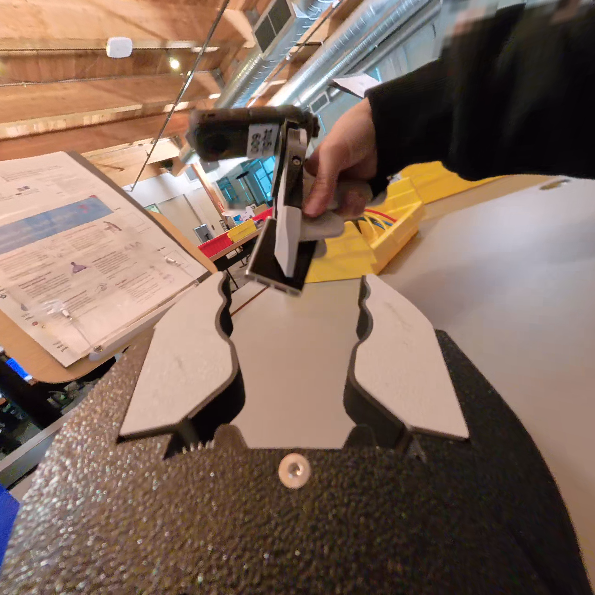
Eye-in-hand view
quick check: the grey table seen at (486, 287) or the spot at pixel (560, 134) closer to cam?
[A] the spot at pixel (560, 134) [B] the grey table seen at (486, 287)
A
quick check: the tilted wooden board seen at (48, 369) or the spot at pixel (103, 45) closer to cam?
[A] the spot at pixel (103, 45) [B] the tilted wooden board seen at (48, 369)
B
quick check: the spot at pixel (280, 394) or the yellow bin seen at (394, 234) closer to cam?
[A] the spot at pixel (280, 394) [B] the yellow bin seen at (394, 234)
A
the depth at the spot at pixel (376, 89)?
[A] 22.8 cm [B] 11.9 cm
A
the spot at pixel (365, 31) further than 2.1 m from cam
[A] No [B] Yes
B
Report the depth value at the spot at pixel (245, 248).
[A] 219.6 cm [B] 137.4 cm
A
